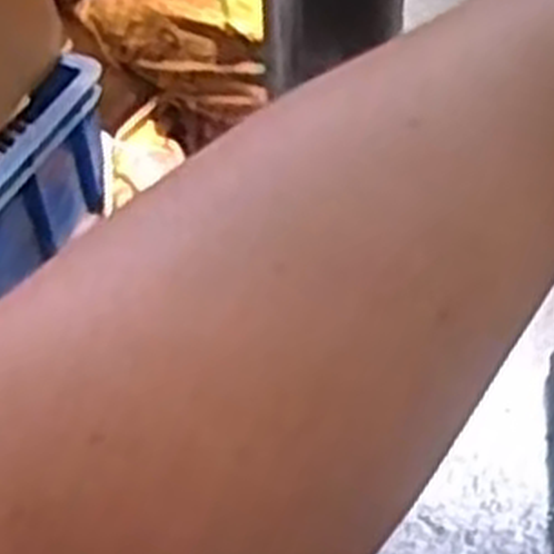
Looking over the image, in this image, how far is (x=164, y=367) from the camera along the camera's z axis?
200mm

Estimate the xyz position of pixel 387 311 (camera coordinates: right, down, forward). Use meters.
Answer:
(0.021, 0.006, 0.224)

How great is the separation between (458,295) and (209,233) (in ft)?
0.174

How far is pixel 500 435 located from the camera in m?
0.552

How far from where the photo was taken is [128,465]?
0.190m

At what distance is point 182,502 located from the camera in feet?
0.634

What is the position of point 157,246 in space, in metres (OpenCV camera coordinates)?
(-0.021, -0.006, 0.217)

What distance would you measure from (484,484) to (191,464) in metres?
0.365

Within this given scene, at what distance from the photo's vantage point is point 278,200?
0.744 ft

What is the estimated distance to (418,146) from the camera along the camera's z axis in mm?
244

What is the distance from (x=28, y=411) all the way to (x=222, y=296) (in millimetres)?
39

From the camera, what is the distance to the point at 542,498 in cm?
53.1

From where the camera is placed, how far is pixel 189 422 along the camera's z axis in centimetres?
19.5

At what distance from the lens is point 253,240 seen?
22.0 centimetres

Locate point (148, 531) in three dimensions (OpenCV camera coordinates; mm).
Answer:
(-20, 40, 191)
